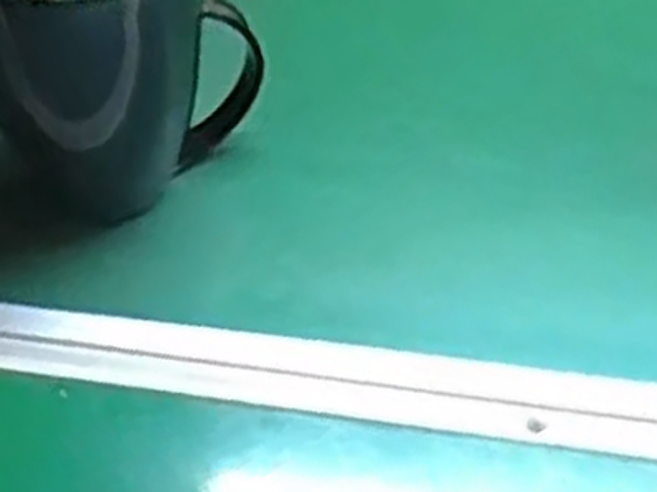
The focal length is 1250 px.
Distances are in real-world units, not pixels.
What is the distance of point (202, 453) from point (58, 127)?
20.6 cm

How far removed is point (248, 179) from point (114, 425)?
0.191m

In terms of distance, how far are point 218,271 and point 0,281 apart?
0.128 meters

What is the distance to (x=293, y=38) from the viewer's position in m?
0.814

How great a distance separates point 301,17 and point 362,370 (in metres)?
0.273

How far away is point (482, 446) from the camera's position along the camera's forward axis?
2.125 ft

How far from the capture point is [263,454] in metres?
0.631

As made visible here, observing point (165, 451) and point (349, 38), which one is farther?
point (349, 38)

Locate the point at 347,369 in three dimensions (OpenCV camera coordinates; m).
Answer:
(0.010, 0.065, 0.663)

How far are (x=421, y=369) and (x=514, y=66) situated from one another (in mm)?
256

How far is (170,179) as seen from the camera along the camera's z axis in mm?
743

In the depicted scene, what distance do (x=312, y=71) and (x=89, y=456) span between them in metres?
0.304

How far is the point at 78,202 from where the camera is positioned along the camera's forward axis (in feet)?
2.385

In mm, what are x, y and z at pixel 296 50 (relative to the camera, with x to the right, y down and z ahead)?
(-21, -126, 810)

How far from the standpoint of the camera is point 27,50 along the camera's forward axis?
0.624 metres

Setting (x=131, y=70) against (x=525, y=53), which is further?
(x=525, y=53)

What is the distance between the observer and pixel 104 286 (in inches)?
28.22

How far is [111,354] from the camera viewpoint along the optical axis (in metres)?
0.667

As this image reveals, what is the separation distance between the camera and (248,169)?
763 mm

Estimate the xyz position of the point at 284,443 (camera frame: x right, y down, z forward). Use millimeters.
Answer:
(-23, 101, 638)

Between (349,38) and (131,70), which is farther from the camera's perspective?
(349,38)
